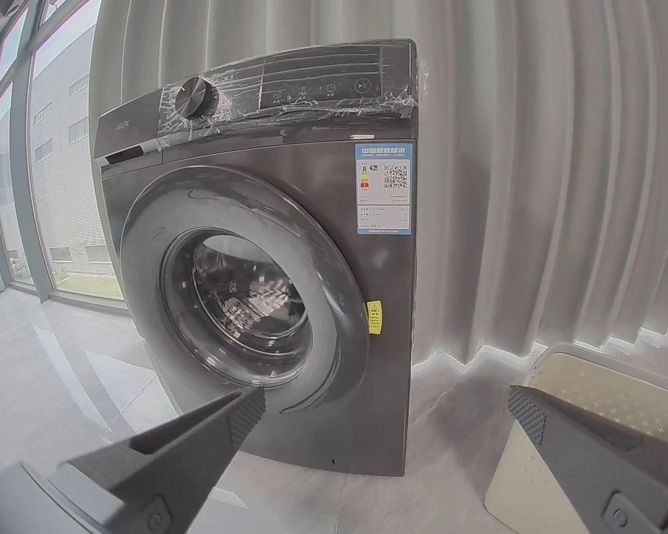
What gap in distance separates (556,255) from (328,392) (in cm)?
79.1

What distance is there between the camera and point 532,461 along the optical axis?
0.28 m

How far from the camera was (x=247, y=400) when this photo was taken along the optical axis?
0.09 m

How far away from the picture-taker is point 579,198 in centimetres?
58.8

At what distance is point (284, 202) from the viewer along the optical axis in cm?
34.1

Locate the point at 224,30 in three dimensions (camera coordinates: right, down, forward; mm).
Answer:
(-376, -714, 633)

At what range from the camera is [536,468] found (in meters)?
0.28

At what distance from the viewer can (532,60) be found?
492mm

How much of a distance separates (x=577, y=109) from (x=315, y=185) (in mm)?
816

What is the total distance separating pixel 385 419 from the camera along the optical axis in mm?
446

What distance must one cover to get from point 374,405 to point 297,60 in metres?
0.54

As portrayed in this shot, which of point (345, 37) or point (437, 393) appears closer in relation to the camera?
point (345, 37)

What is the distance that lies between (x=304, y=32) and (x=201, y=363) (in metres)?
0.91

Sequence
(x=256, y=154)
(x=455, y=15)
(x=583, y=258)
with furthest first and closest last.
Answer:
(x=583, y=258), (x=455, y=15), (x=256, y=154)

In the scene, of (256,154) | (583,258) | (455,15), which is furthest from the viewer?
(583,258)

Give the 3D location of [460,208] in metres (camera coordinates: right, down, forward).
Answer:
(0.373, -0.175, 0.718)

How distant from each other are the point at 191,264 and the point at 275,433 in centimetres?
40.5

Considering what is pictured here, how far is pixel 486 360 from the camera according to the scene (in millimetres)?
861

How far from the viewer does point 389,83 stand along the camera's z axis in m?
0.25

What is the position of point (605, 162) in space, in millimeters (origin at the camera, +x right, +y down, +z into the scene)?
(803, -318, 500)

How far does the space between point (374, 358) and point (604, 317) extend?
1.00m

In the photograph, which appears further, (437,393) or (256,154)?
(437,393)

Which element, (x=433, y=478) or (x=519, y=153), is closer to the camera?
(x=433, y=478)
